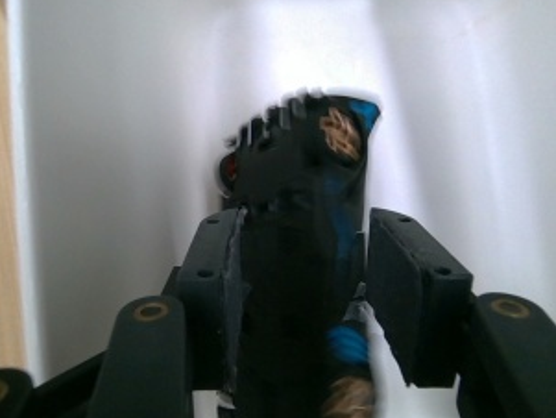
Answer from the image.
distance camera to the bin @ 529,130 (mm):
216
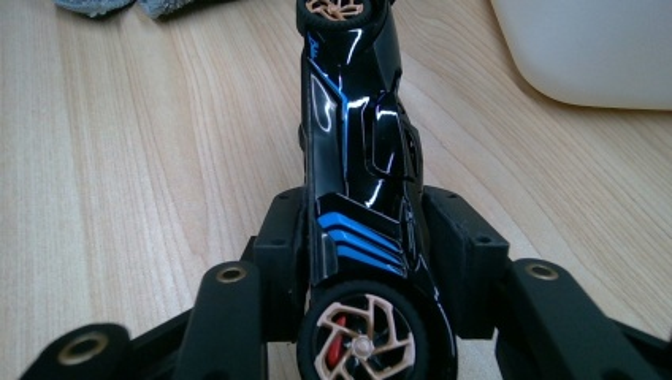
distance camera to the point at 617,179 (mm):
157
